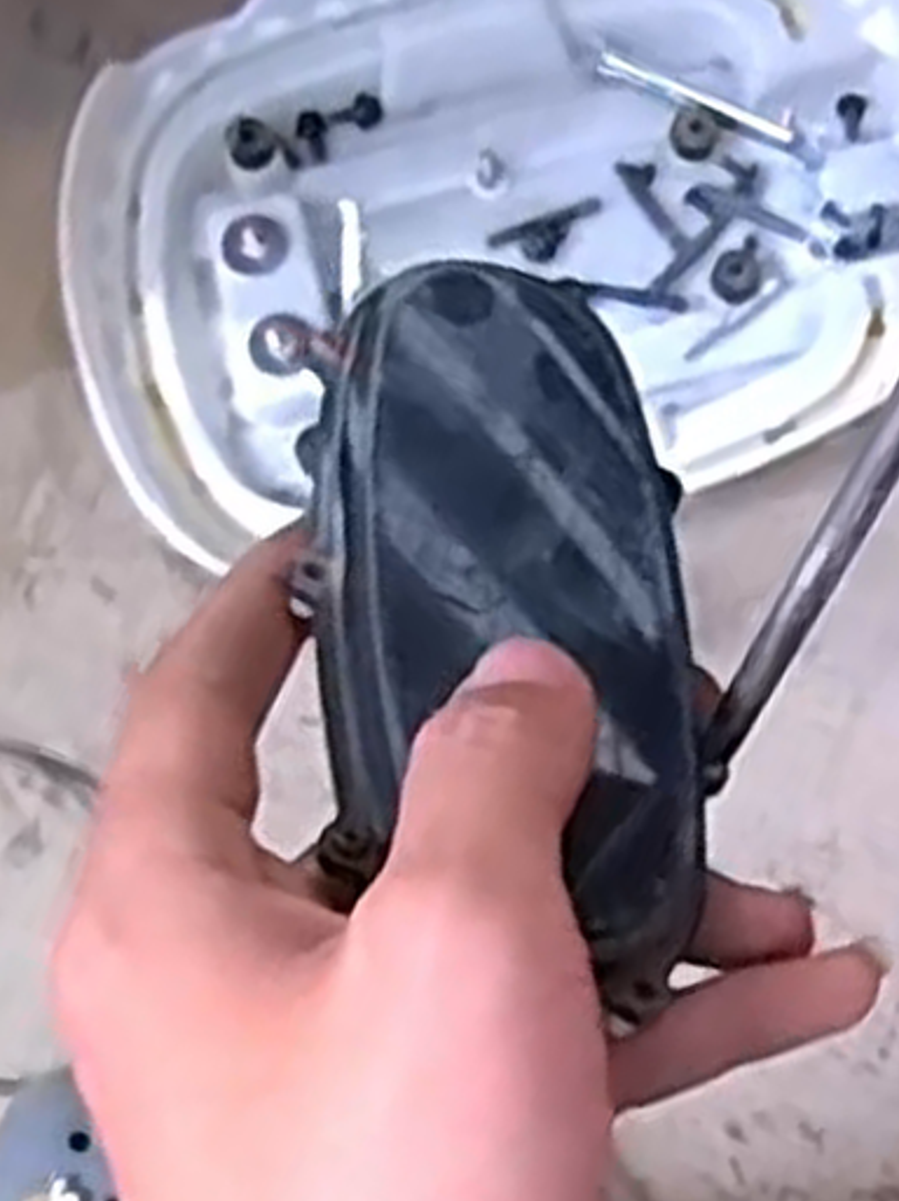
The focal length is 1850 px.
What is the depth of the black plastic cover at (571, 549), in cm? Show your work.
Edges: (615, 338), (610, 1012)
True size: about 9.8 cm
Size in pixels = sqrt((615 - 610)^2 + (1012 - 338)^2) = 674 px
Distance from the camera = focal length * true size / size in pixels = 1850 * 9.8 / 674 = 26.9 cm
